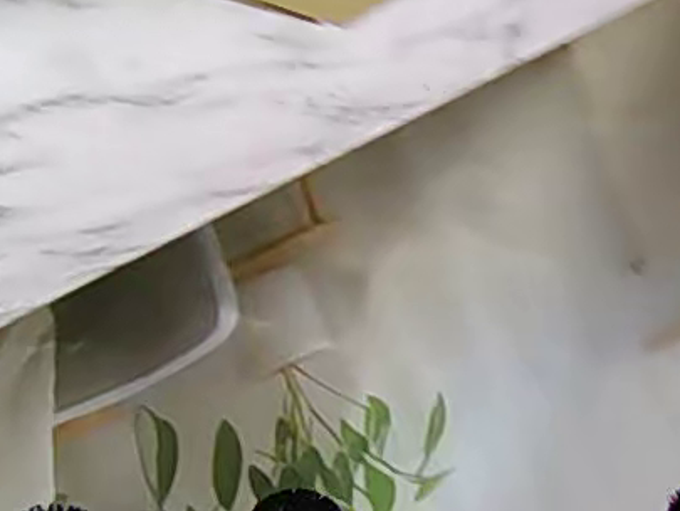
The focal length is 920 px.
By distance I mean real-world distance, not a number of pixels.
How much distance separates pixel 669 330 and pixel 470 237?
0.16 meters

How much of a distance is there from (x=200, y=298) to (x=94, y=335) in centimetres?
9.4

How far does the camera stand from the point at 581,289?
65.6 centimetres

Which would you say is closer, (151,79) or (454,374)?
(151,79)

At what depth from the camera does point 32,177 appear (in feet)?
1.26

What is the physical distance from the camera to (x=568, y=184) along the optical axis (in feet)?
2.17

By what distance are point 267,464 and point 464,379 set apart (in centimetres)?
14.5

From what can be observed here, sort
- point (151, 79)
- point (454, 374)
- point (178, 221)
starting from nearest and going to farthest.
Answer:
point (151, 79), point (178, 221), point (454, 374)

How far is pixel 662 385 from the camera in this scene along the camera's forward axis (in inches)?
24.98

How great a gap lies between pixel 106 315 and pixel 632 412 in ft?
1.28

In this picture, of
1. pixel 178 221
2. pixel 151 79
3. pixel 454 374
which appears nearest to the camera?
pixel 151 79

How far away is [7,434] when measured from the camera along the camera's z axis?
0.72m

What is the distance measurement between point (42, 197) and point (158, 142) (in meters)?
0.05

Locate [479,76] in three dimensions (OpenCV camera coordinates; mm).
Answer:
(77, -96, 496)

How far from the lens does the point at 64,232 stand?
0.48m

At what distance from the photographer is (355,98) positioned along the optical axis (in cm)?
45.1

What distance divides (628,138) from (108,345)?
1.354ft

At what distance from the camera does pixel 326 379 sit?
63.9 cm

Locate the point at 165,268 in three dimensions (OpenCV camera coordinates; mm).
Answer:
(-118, 10, 700)

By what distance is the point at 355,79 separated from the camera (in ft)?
1.38

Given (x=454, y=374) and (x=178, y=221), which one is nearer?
(x=178, y=221)

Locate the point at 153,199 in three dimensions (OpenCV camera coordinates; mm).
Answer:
(-86, -27, 481)
